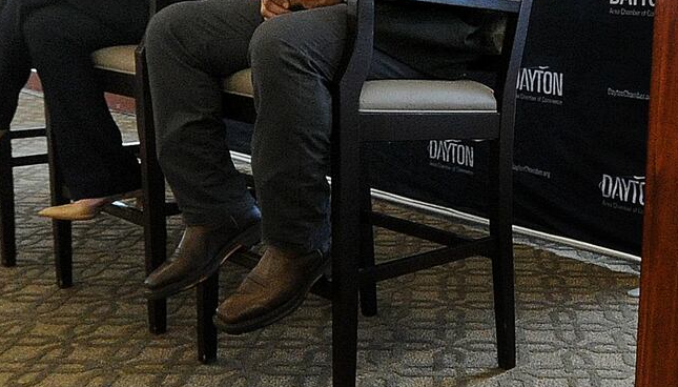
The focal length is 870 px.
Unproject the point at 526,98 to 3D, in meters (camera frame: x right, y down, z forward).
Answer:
(0.50, -0.25, 2.28)

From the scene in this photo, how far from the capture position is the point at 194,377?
5.18 ft

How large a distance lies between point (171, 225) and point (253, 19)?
4.13ft

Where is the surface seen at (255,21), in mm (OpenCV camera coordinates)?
(-130, -284, 1477)

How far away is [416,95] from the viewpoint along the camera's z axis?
1.37 m

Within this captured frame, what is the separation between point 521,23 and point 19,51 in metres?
1.08

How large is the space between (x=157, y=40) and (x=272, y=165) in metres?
0.35

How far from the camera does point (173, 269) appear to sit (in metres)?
1.51

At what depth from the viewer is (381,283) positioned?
200 cm

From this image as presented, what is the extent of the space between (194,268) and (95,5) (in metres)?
0.64

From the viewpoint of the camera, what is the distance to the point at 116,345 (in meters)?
1.74

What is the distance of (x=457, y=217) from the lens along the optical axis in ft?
8.43

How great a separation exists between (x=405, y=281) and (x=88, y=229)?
0.93m

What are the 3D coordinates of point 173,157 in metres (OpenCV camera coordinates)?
(-0.25, -0.06, 1.50)

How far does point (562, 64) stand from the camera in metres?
2.17

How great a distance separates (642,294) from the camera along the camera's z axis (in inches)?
28.0

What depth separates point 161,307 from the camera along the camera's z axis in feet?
5.77

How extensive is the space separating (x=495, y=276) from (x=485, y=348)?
0.57ft
